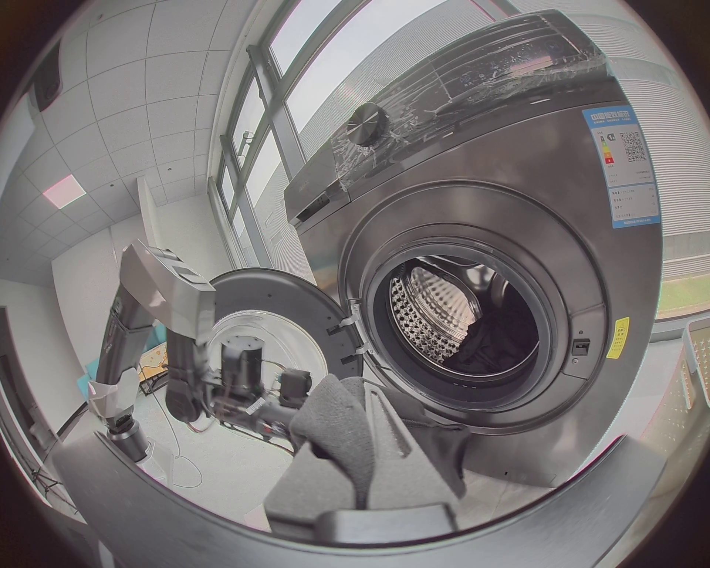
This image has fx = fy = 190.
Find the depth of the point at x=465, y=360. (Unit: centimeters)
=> The z-distance from the camera to the point at x=465, y=360 is 40.2 cm.
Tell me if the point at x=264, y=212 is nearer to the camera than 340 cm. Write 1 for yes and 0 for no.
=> 1
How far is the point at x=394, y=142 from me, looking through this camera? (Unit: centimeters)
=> In camera coordinates, the point at x=394, y=142 has a depth of 19.9 cm.
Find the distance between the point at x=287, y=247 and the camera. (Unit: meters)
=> The point at x=287, y=247 appears at a camera distance of 1.991 m.
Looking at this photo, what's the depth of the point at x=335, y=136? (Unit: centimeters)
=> In camera coordinates, the point at x=335, y=136 has a depth of 26.4 cm.
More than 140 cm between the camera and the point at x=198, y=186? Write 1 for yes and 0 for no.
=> 1
